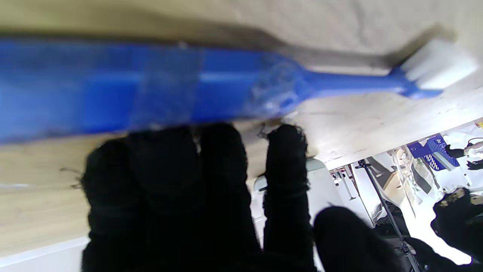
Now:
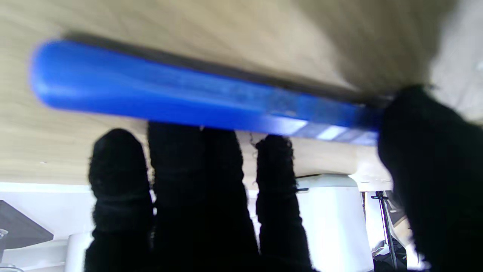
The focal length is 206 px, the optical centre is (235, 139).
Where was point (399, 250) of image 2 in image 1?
[395, 209]
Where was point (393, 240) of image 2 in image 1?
[386, 202]
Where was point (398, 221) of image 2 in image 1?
[386, 183]
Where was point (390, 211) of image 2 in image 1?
[376, 176]
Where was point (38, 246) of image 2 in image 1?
out of view
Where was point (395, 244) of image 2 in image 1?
[389, 205]
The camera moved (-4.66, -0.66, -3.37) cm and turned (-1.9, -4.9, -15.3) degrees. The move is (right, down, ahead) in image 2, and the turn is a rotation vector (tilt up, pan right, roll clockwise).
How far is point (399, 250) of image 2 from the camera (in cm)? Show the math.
Same point in image 1: (395, 209)
Lens distortion: small
Corrected for the turn = (395, 209) rotated by (1.9, 4.9, 15.3) degrees = (397, 250)
Shift in x = 397 − 399 = -2 px, too small to triangulate
Depth by eye ≈ 112.7 cm
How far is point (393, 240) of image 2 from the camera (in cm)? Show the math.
Same point in image 1: (386, 202)
Lens distortion: small
Corrected for the turn = (386, 202) rotated by (1.9, 4.9, 15.3) degrees = (390, 240)
Shift in x = 390 − 393 = -3 px, too small to triangulate
Depth by eye ≈ 114.4 cm
